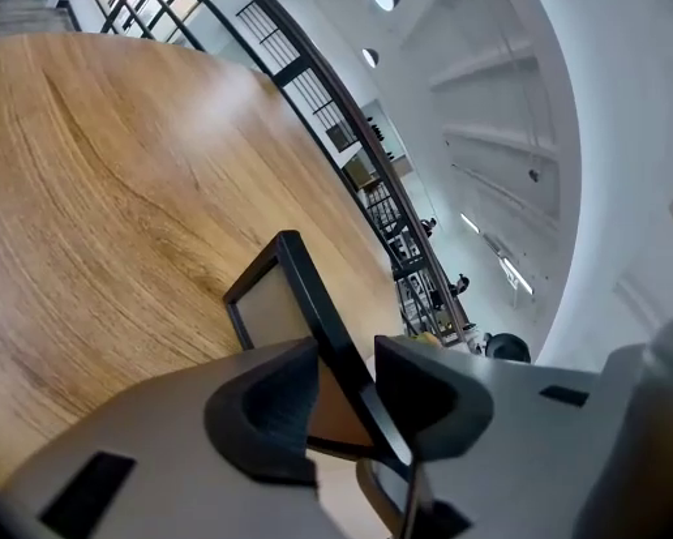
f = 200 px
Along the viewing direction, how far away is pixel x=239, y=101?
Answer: approx. 29.8 centimeters
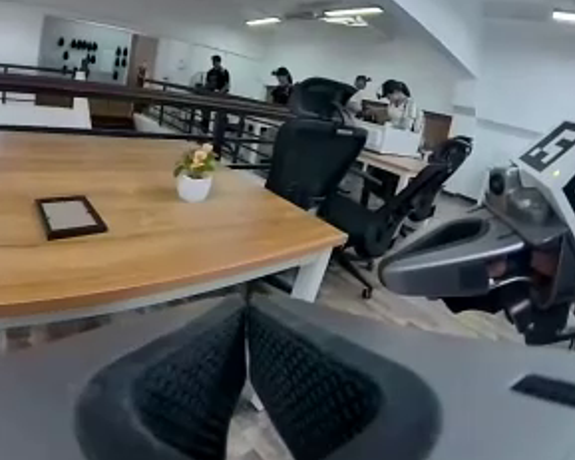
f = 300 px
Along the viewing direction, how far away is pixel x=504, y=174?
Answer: approx. 21.8 centimeters
